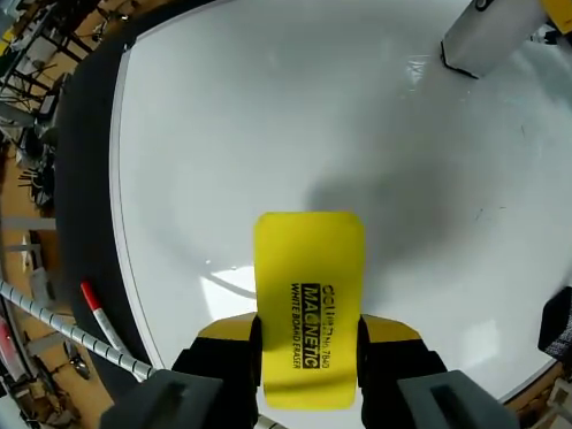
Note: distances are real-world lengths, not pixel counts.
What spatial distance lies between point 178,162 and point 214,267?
0.10m

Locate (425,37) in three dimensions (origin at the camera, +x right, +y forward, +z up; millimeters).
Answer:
(142, 174, 190)

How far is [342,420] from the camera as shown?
6.78 inches

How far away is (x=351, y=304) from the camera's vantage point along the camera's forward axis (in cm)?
9.8

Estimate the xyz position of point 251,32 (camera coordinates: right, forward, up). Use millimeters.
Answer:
(-41, 198, 187)

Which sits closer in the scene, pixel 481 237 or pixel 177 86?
pixel 481 237

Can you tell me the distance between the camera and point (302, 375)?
9.3cm

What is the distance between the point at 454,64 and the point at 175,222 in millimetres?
305

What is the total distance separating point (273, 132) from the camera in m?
0.19

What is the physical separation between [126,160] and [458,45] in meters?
0.34

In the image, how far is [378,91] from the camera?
0.589 feet

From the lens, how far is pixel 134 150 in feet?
0.68

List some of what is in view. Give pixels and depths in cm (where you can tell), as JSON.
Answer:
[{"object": "probe", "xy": [498, 17]}, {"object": "eraser", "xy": [309, 286], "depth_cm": 9.9}]

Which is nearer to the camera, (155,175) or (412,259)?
(412,259)

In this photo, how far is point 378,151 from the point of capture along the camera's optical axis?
0.584 ft

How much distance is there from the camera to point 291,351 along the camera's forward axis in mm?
98

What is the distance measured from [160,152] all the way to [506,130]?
348 mm
